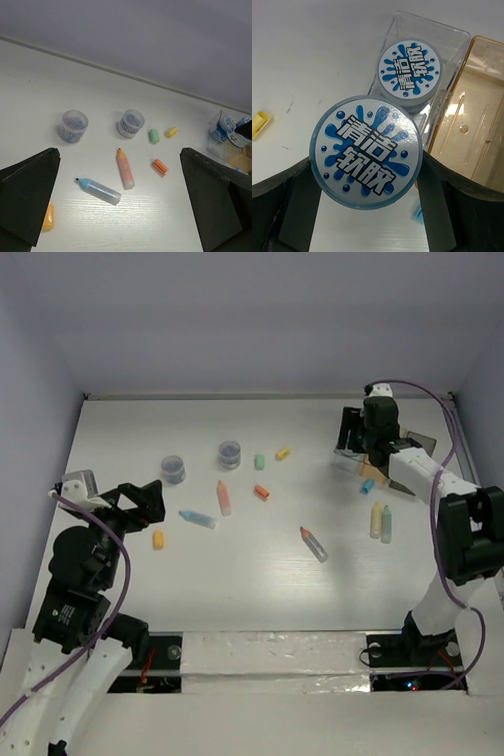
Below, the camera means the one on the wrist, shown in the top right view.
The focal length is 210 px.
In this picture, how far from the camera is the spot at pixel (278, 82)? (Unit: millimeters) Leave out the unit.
288
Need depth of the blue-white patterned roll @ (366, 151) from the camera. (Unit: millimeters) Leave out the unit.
111
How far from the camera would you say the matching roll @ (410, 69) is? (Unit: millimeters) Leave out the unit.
198
